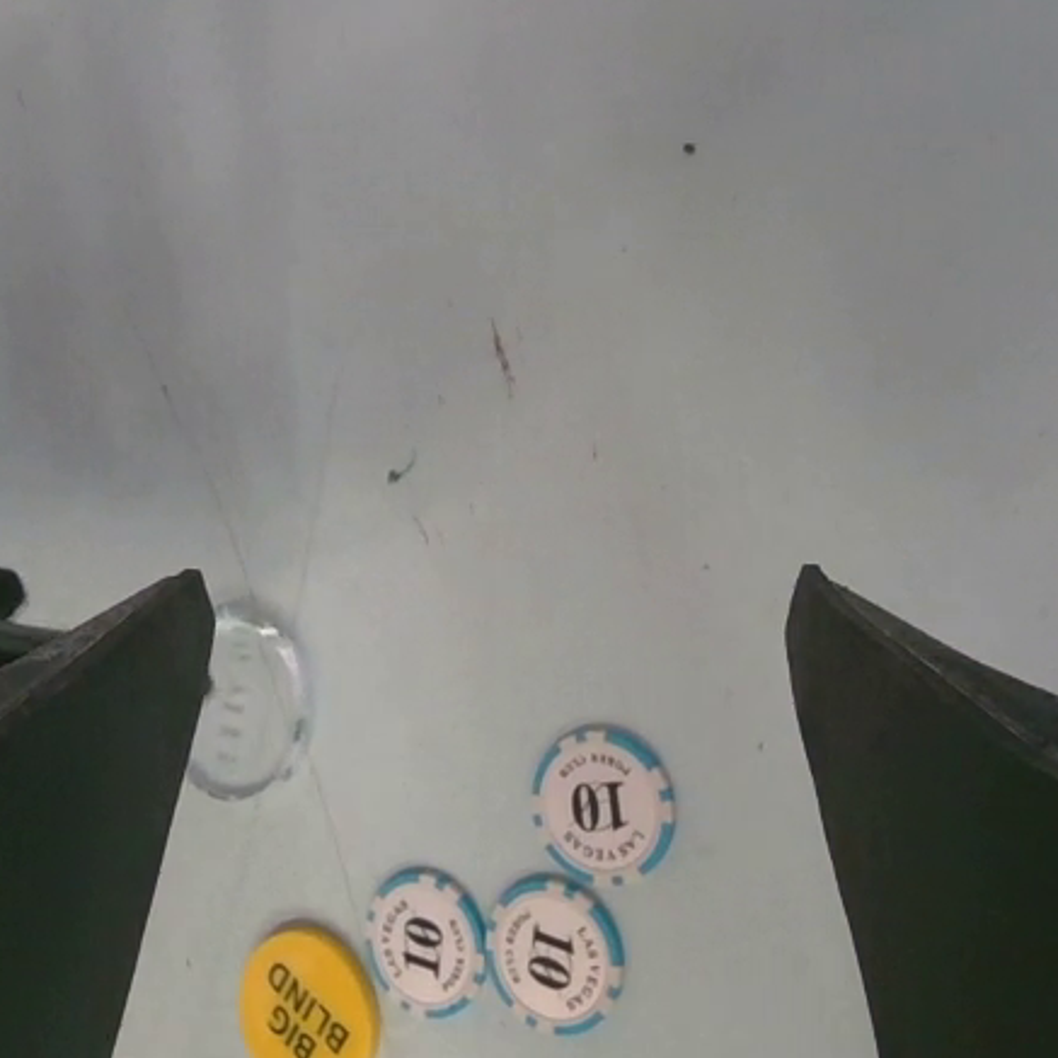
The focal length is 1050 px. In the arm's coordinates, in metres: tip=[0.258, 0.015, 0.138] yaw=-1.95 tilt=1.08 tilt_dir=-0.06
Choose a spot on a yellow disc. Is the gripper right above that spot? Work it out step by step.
Yellow disc: pixel (306, 991)
Spot straight below the gripper: (753, 595)
Error right in the image ≈ -0.137 m
Error up in the image ≈ -0.119 m
Image right, in the arm's axes = (cos(yaw), sin(yaw)) = (cos(-1.95), sin(-1.95)) = (-0.370, -0.929)
Image up, in the arm's axes = (-sin(yaw), cos(yaw)) = (0.929, -0.370)
Move = error right × image right + error up × image up = -0.137 × (-0.370, -0.929) + (-0.119) × (0.929, -0.370) = (-0.060, 0.171) m
Goal = tip + move = (0.258, 0.015) + (-0.060, 0.171) = (0.198, 0.186) m
Distance to move = √((-0.060)² + 0.171²) = 0.181 m
Lined up (within 0.02 m)? 0.181 ≥ 0.02, so no
